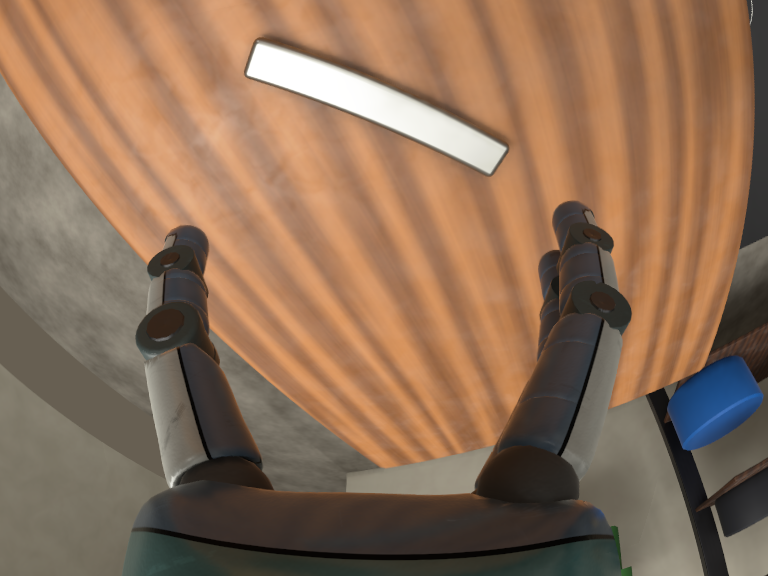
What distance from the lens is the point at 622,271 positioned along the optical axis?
1.245 ft

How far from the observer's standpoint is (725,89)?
0.734 feet

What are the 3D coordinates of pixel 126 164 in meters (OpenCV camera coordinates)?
(-0.248, -0.119, 0.292)

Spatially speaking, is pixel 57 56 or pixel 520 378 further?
pixel 520 378

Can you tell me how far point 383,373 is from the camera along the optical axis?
50.0 cm

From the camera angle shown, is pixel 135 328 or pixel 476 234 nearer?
pixel 476 234

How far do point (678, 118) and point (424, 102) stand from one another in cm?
24.8

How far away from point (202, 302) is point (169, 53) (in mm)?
268

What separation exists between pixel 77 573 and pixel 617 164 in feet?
14.072

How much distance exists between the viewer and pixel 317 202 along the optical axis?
0.329 m

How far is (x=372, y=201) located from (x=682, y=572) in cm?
250.0

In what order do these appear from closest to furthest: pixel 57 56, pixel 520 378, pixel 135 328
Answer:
1. pixel 57 56
2. pixel 520 378
3. pixel 135 328

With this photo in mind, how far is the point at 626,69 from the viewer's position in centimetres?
23.4

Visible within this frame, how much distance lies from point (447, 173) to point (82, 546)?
4.123m

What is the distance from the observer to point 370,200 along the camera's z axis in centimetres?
32.8

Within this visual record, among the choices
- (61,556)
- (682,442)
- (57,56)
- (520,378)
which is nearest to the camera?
(57,56)

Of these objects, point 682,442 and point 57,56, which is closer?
point 57,56

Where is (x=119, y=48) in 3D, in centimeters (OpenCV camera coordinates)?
(-22.3, -20.2, 21.7)

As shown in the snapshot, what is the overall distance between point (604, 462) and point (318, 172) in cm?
247.4

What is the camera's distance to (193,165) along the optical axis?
0.299 metres

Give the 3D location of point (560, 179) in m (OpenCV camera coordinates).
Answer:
(0.161, -0.099, 0.309)

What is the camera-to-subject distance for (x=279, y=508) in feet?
0.134

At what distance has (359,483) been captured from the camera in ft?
8.621
